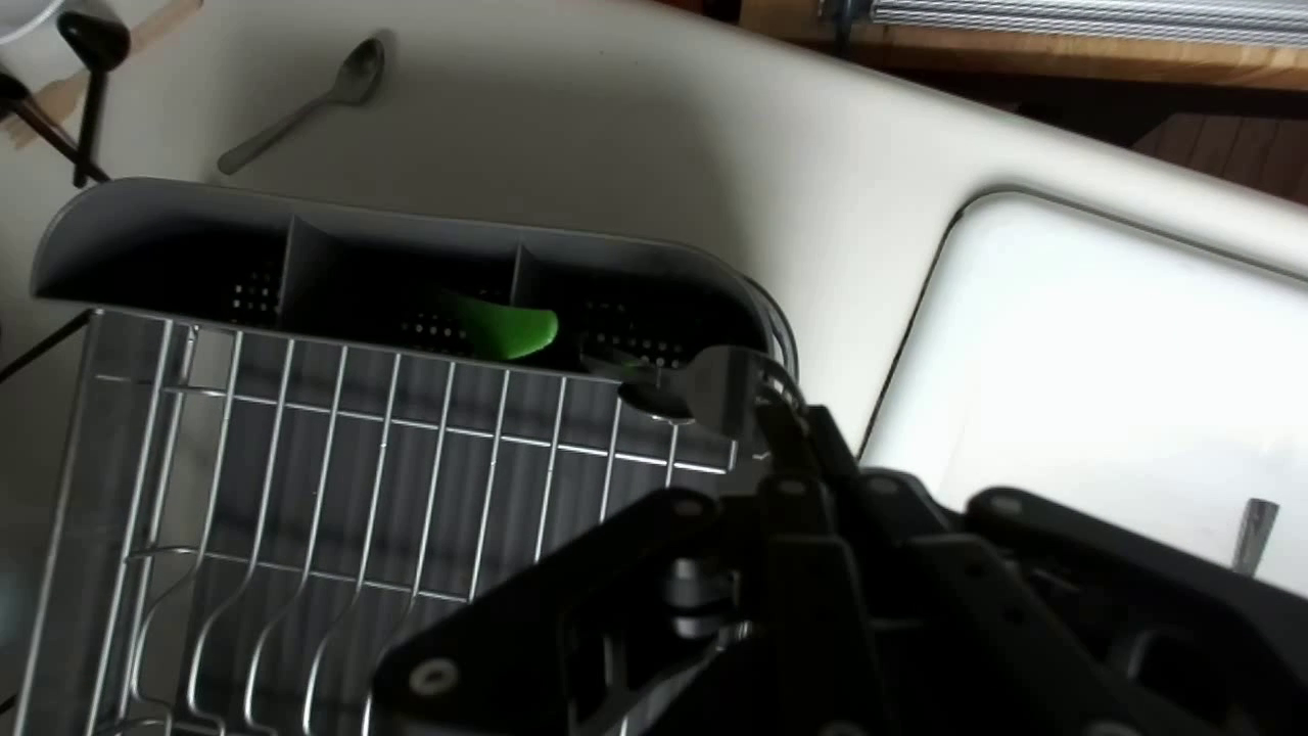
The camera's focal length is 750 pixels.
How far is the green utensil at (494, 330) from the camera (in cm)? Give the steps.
Actual span ≈ 2.2 cm
Edge pixels: (489, 359), (499, 304)
Span in pixels = √((499 - 489)² + (359 - 304)²) = 56 px
Distance = focal length × actual span / span in pixels = 750 × 2.2 / 56 = 29.5 cm
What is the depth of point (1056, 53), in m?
0.500
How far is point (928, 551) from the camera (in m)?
0.102
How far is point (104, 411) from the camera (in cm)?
36.4
